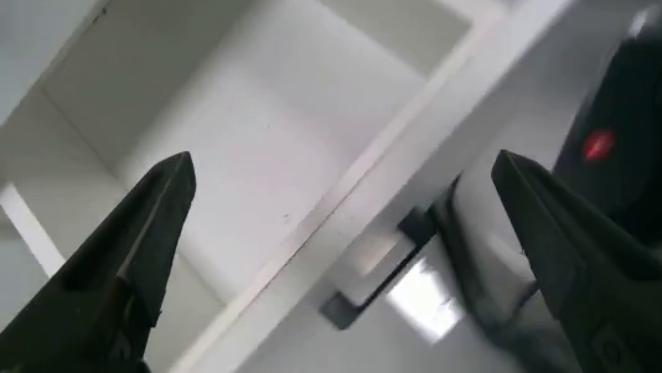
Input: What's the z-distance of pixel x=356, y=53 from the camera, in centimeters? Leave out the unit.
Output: 39.4
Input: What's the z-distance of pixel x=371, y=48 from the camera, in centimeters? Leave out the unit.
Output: 39.0
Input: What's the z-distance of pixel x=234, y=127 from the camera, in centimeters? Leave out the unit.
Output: 41.5
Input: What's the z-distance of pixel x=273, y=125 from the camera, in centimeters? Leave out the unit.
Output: 40.6
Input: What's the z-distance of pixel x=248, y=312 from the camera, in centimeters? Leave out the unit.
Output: 20.6
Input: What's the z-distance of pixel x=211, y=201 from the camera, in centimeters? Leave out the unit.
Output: 40.7
